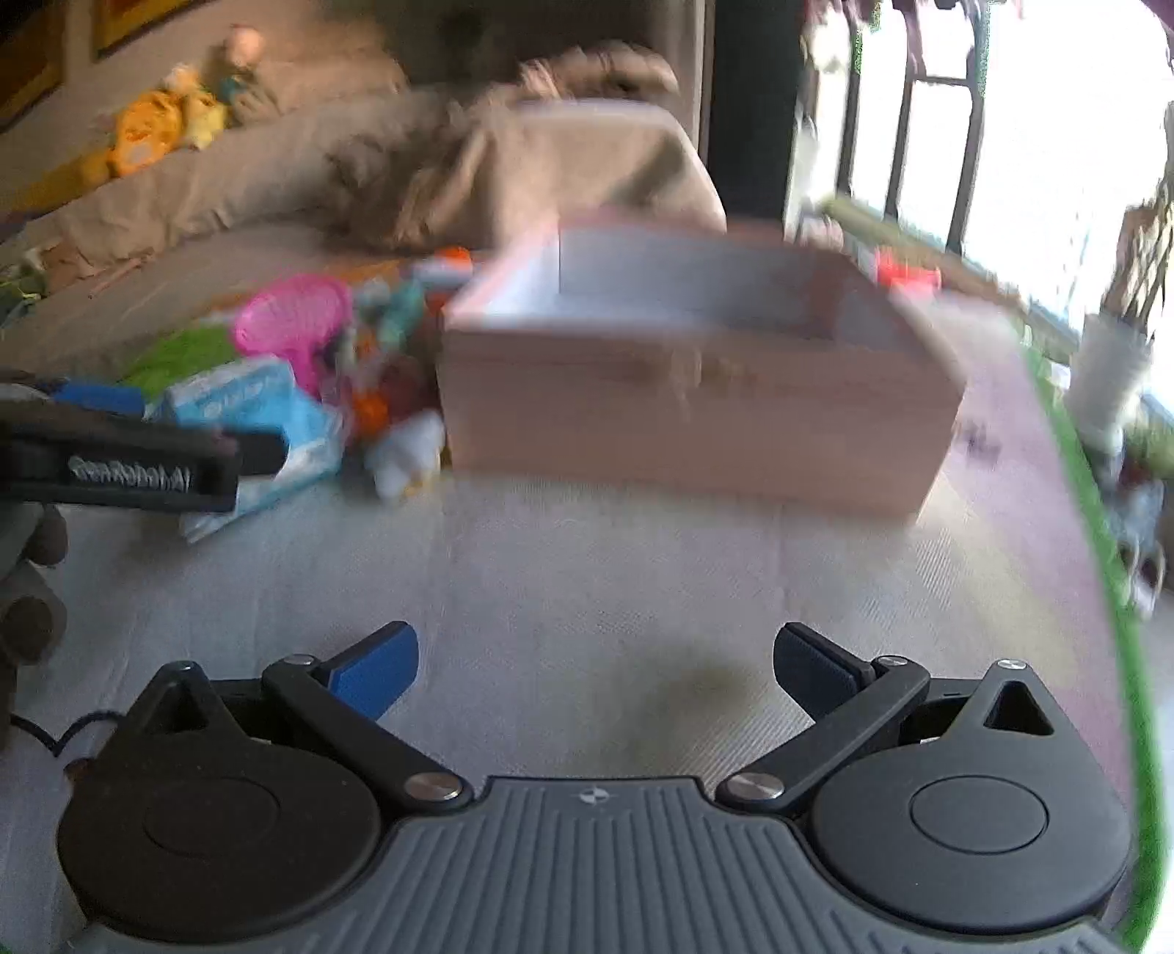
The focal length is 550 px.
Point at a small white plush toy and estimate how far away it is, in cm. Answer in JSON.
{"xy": [408, 452], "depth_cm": 21.4}
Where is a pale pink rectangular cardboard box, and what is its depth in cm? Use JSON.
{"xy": [690, 412], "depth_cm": 20.1}
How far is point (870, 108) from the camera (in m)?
2.549
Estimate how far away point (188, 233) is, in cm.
103.6
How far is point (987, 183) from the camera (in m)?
1.831
